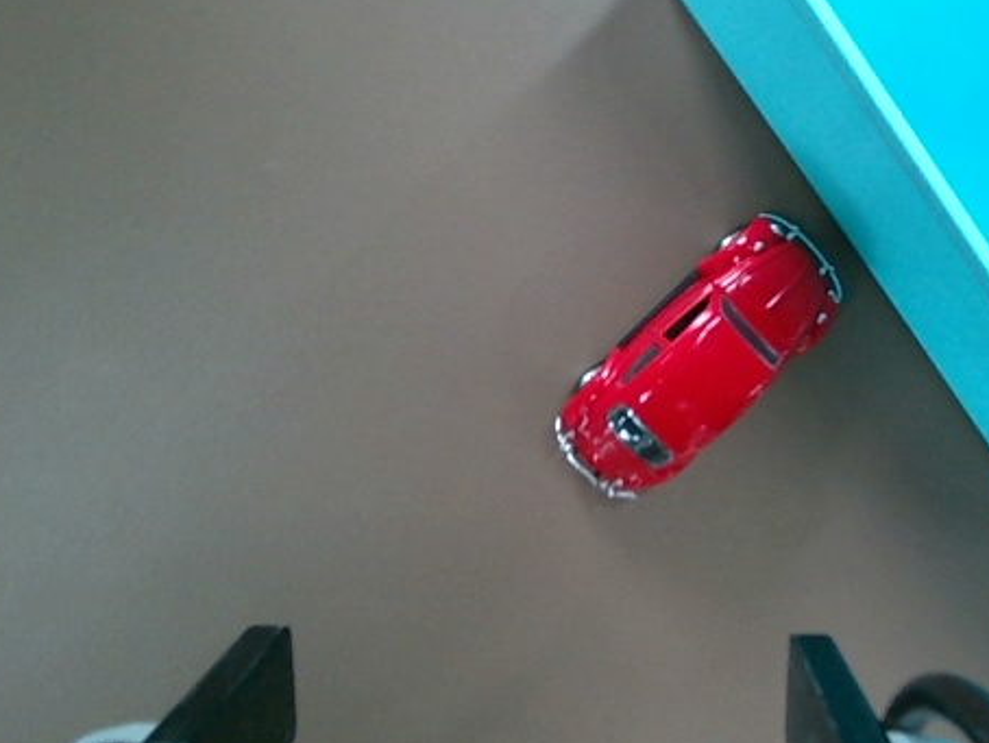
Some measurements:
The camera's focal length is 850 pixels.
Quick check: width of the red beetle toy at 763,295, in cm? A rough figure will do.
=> approx. 4 cm
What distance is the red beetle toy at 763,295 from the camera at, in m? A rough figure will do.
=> approx. 0.27 m
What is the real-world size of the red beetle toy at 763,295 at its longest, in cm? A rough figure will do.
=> approx. 11 cm
